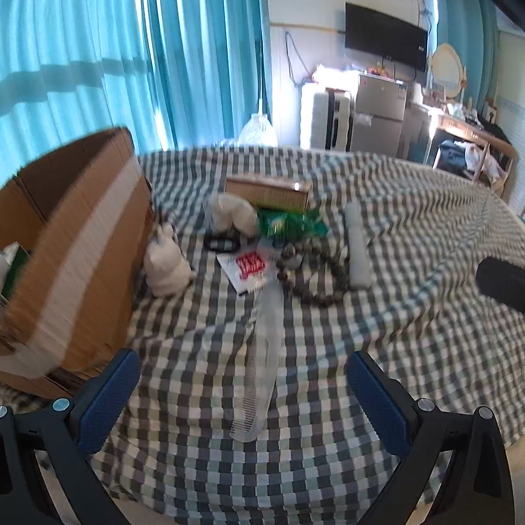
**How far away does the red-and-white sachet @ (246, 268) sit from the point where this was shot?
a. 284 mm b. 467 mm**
a

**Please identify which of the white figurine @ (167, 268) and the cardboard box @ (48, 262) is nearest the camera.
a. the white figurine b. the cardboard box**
b

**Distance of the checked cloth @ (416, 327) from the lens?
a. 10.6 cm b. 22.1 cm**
b

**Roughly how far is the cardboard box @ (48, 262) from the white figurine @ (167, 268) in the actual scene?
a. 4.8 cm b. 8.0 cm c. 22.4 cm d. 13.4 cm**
d

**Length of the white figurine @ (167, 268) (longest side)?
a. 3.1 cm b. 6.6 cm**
b

